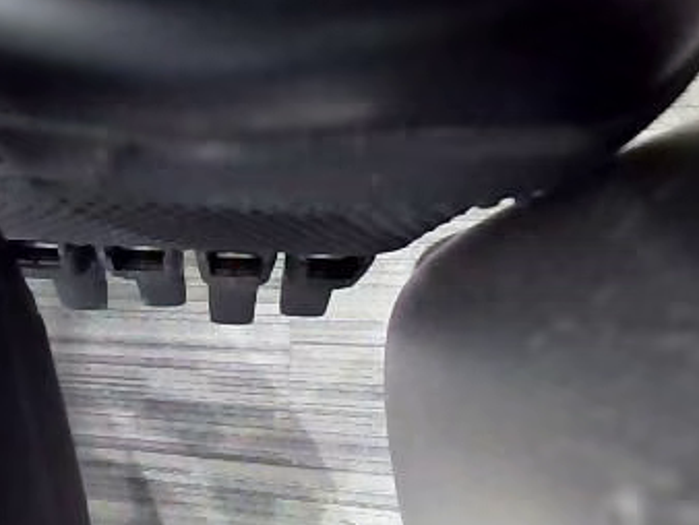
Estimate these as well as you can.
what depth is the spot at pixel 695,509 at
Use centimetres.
About 5.7 centimetres
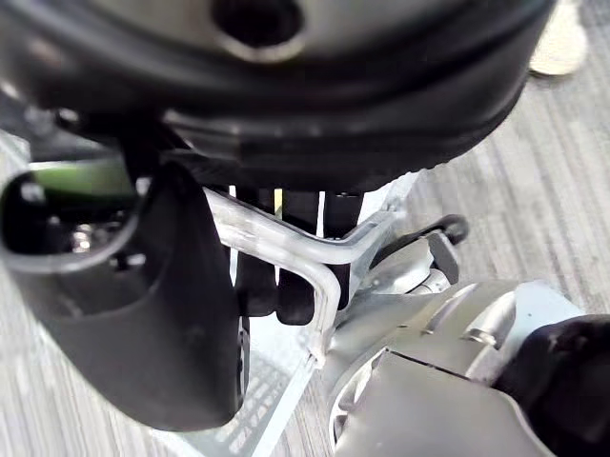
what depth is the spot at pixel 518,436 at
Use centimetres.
About 9.5 centimetres
